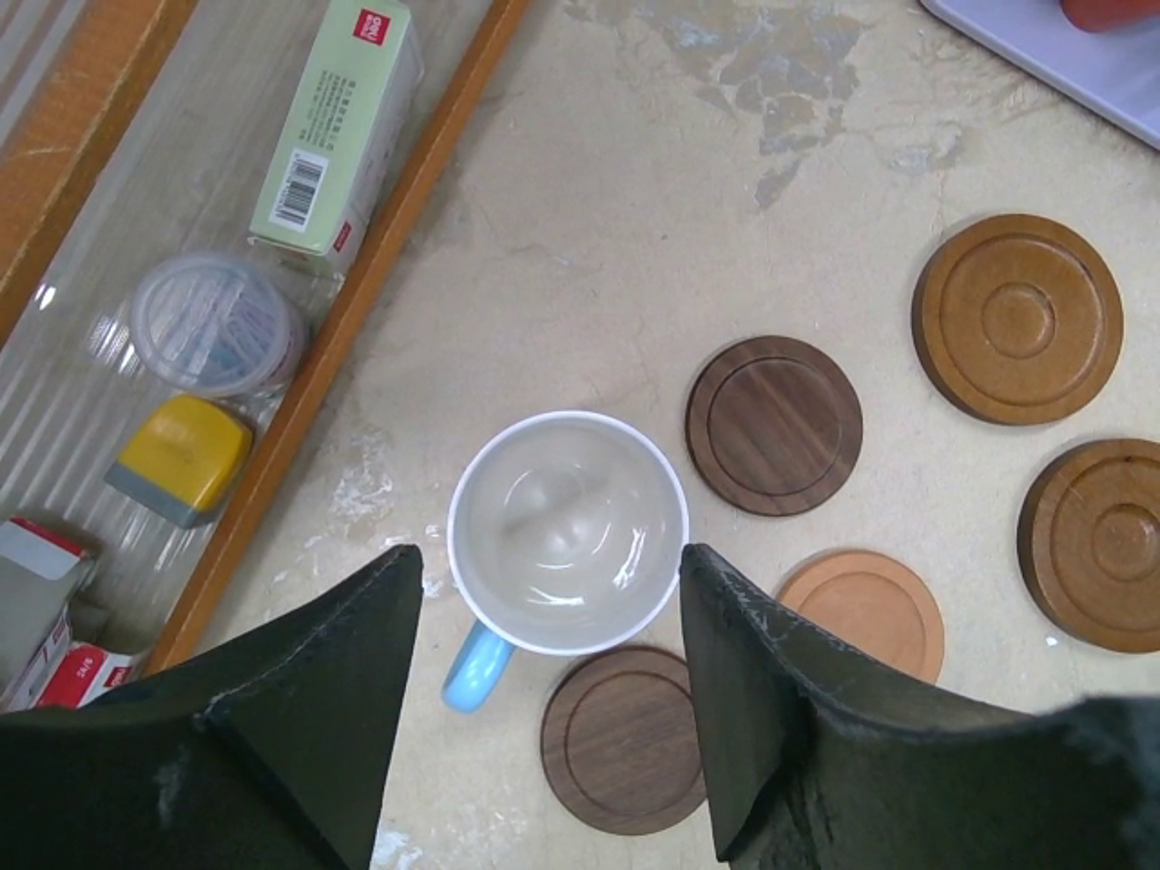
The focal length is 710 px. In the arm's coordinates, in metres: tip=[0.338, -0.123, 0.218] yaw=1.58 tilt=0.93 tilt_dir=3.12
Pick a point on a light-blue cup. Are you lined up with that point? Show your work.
Light-blue cup: pixel (568, 531)
Going straight down, the gripper lands at: (549, 533)
Offset right in the image ≈ 0.009 m
Offset up in the image ≈ 0.001 m
Image right, in the arm's axes = (cos(yaw), sin(yaw)) = (cos(1.58), sin(1.58)) = (-0.009, 1.000)
Image up, in the arm's axes = (-sin(yaw), cos(yaw)) = (-1.000, -0.009)
Move = offset right × image right + offset up × image up = 0.009 × (-0.009, 1.000) + 0.001 × (-1.000, -0.009) = (-0.001, 0.009) m
Target = tip + move = (0.338, -0.123) + (-0.001, 0.009) = (0.337, -0.114) m
Length of the move = √((-0.001)² + 0.009²) = 0.009 m
Lined up (within 0.02 m)? 0.009 < 0.02, so yes
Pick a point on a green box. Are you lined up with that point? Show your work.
Green box: pixel (336, 127)
Going straight down, the gripper lands at: (549, 533)
Offset right in the image ≈ -0.090 m
Offset up in the image ≈ 0.169 m
Image right, in the arm's axes = (cos(yaw), sin(yaw)) = (cos(1.58), sin(1.58)) = (-0.009, 1.000)
Image up, in the arm's axes = (-sin(yaw), cos(yaw)) = (-1.000, -0.009)
Move = offset right × image right + offset up × image up = -0.090 × (-0.009, 1.000) + 0.169 × (-1.000, -0.009) = (-0.168, -0.092) m
Target = tip + move = (0.338, -0.123) + (-0.168, -0.092) = (0.170, -0.215) m
Length of the move = √((-0.168)² + (-0.092)²) = 0.192 m
Lined up (within 0.02 m)? 0.192 ≥ 0.02, so no
